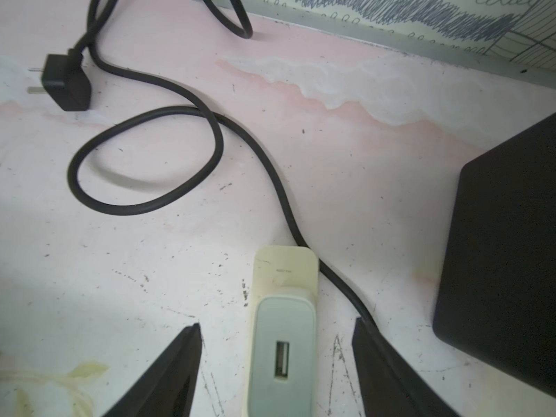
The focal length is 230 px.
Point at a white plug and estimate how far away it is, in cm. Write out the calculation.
Position in the image: (285, 353)
Opposite edges: (252, 330), (316, 334)
Size in pixels = √((316 − 252)² + (334 − 330)²) = 64 px
Actual size ≈ 2.6 cm
Distance from the camera = focal length × actual size ÷ size in pixels = 230 × 2.6 ÷ 64 = 9.3 cm
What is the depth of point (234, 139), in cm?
21.7
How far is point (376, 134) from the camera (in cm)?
22.0
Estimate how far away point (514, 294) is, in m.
0.122
